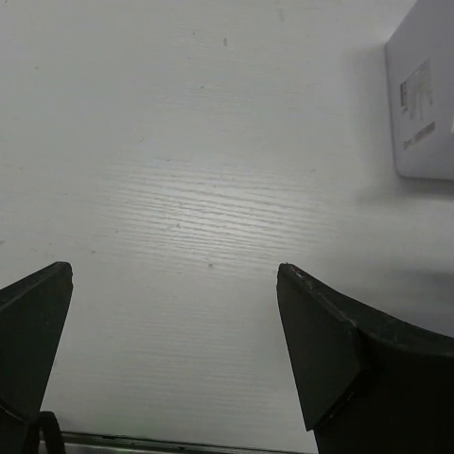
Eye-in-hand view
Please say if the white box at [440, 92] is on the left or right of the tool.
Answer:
right
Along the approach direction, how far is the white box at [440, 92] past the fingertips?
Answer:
roughly 16.7 cm
